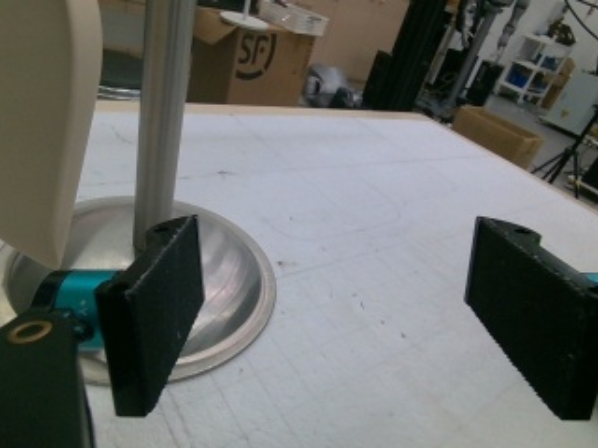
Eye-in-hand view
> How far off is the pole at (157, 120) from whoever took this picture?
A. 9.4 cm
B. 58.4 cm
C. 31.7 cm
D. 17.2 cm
D. 17.2 cm
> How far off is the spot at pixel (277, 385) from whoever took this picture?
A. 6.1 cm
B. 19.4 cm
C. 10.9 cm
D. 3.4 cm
B. 19.4 cm
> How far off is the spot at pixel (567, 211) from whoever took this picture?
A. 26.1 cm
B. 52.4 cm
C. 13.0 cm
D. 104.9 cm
B. 52.4 cm
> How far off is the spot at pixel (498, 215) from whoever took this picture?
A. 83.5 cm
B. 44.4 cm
B. 44.4 cm
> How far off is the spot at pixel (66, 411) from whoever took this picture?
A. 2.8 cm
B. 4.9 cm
B. 4.9 cm
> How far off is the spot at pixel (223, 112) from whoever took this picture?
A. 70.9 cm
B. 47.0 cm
B. 47.0 cm
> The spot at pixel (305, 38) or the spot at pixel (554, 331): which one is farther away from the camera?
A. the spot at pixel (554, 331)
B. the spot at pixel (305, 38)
B. the spot at pixel (305, 38)
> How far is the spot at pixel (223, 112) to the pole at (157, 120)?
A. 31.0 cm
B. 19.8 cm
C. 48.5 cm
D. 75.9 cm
A. 31.0 cm
